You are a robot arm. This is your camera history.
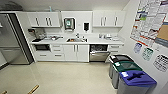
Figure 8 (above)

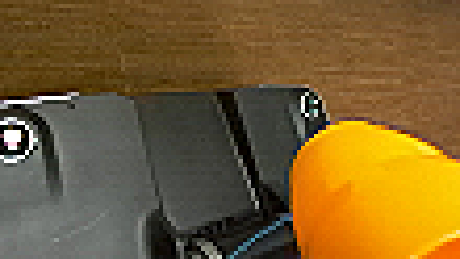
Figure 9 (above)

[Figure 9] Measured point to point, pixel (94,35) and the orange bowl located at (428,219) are 81.9 centimetres apart.
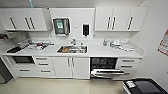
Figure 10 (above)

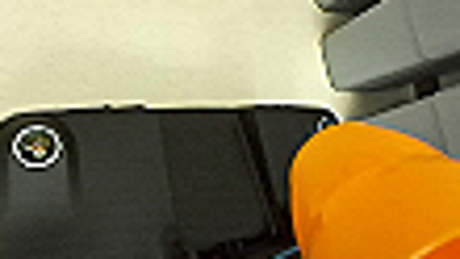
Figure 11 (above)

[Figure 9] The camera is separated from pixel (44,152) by 50.8 centimetres.
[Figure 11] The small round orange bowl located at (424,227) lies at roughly 14.5 centimetres from the camera.
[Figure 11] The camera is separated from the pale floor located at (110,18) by 91.2 centimetres.
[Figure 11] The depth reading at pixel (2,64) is 77.2 centimetres.
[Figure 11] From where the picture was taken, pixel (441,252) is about 16.8 centimetres away.
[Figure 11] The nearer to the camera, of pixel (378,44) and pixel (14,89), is pixel (14,89).
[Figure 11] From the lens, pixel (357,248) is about 15.8 centimetres away.
